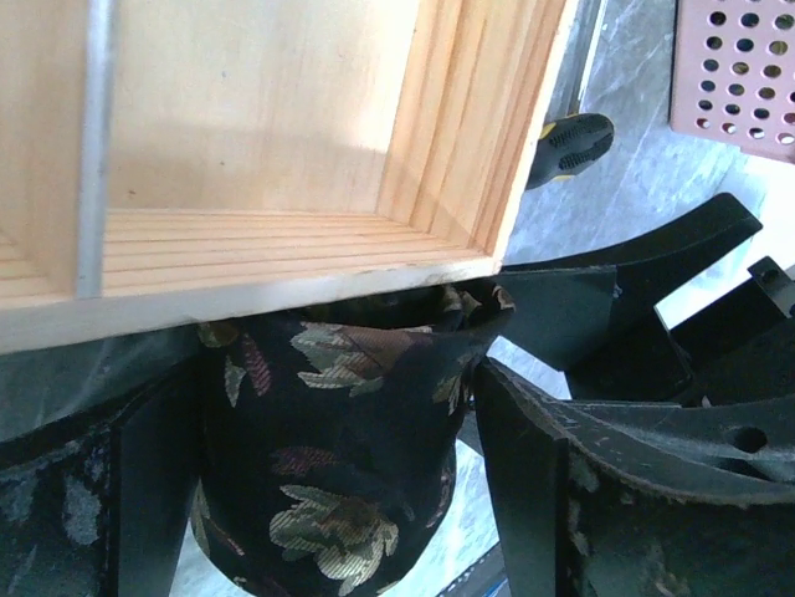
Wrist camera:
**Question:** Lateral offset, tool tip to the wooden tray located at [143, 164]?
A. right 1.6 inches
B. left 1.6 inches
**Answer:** B

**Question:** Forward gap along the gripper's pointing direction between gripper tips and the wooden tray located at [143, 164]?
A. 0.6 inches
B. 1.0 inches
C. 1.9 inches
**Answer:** A

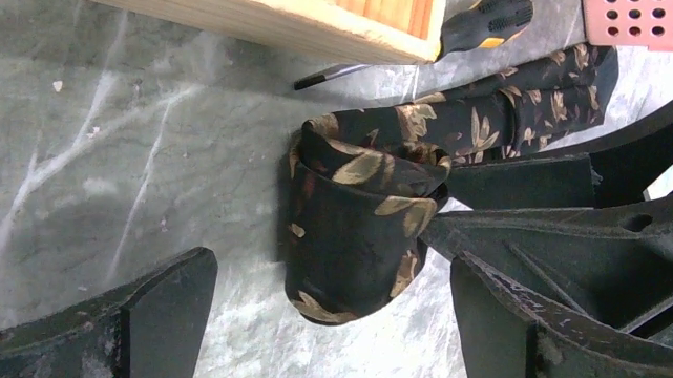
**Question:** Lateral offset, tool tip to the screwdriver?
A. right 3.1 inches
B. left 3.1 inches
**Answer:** A

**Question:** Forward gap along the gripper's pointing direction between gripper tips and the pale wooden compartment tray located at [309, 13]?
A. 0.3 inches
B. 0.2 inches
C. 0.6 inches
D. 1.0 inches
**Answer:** D

